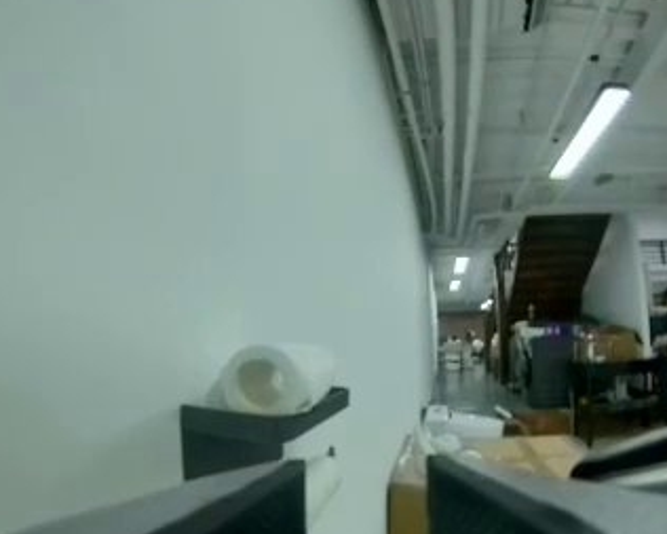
The depth of the roll at (273, 378) is 21.9 cm.
Measured from the camera, the farther of the point at (256, 43) and the point at (231, 163) is the point at (256, 43).
The camera sees the point at (503, 148) at a depth of 258.1 cm.
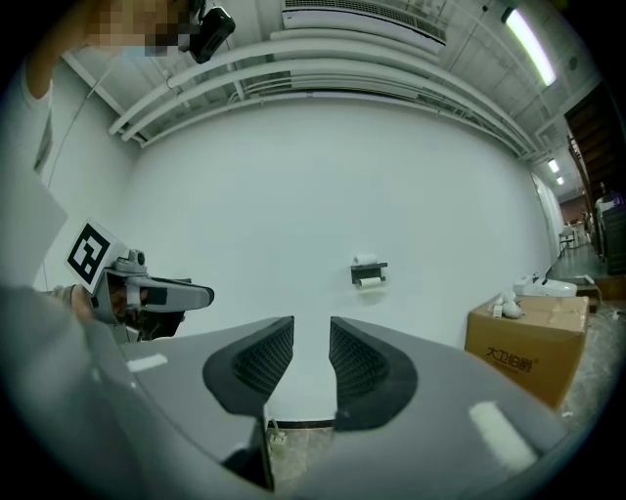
The depth of the point at (261, 310) is 72.6 cm.
The camera sees the point at (407, 272) at a depth of 76.1 cm.
